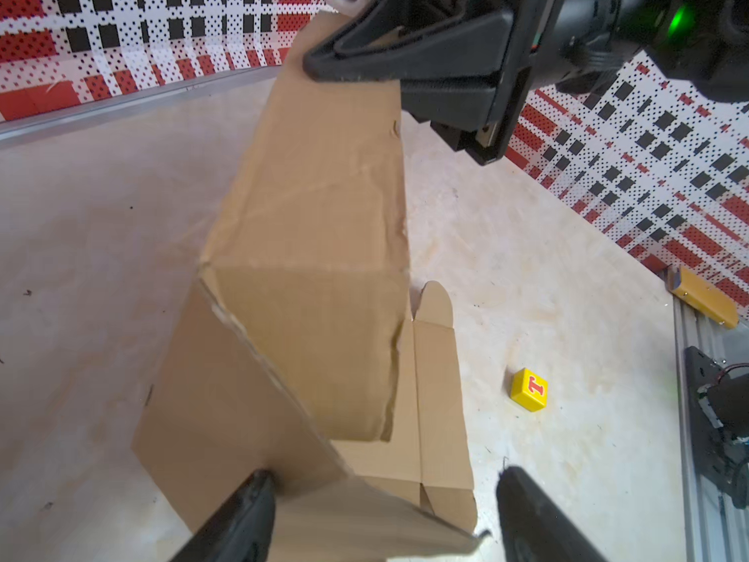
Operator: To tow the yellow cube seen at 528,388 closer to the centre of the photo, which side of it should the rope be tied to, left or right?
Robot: left
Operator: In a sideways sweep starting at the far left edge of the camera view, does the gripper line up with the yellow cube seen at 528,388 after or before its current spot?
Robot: after
